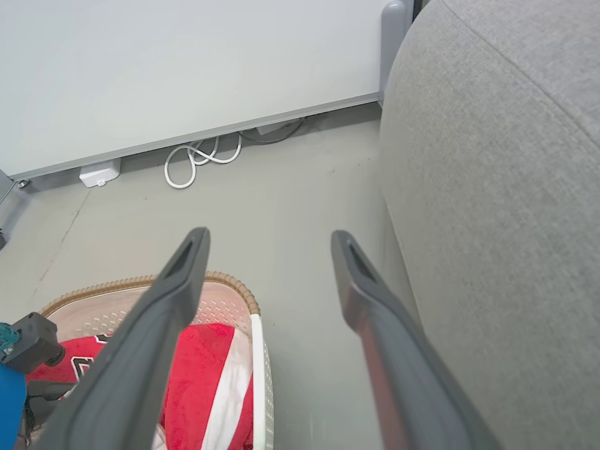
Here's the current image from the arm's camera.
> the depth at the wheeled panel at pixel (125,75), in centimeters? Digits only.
55.4
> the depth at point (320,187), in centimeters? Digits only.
61.9
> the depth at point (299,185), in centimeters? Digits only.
63.0
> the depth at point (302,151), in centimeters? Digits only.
69.7
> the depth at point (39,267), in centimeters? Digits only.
59.3
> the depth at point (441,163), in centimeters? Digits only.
22.5
